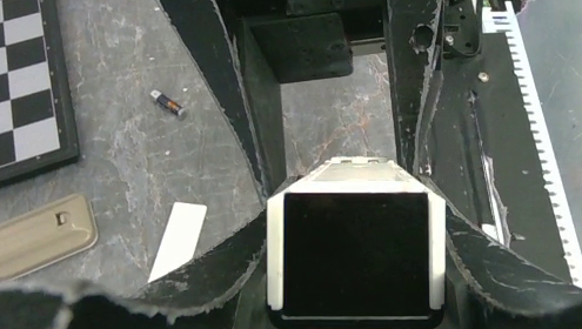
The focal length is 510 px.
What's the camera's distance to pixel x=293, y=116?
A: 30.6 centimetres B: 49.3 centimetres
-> B
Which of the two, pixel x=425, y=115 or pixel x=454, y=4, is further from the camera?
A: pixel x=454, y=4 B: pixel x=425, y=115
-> A
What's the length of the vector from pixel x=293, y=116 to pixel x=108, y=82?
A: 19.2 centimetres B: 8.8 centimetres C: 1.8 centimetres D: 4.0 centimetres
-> A
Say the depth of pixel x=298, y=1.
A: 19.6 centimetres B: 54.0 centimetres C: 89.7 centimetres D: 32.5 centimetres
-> A
